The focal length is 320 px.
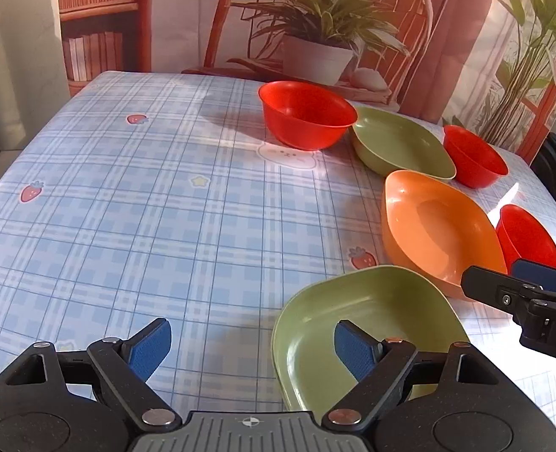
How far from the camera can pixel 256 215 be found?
279 millimetres

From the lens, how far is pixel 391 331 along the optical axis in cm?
21.9

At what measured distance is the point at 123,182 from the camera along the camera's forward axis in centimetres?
27.5

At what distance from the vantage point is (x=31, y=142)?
29.8 cm

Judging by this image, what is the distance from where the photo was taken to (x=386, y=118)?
42.9 cm

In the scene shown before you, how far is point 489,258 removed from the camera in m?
0.28

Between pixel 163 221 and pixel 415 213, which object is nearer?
pixel 163 221

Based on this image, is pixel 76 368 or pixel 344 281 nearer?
pixel 76 368

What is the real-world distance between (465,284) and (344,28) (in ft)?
1.75

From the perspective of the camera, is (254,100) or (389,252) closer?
(389,252)

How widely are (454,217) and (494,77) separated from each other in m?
0.52

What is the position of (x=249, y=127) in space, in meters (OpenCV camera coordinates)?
(-0.033, -0.122, 0.379)

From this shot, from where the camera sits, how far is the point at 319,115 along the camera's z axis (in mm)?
389

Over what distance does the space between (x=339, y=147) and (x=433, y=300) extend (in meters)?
0.23

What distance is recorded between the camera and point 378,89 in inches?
24.32

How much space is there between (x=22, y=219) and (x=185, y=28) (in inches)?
18.33

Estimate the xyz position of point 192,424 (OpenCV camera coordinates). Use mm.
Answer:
(-17, 40, 54)

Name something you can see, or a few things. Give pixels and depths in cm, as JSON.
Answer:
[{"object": "checked tablecloth", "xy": [130, 216], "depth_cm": 25.0}]
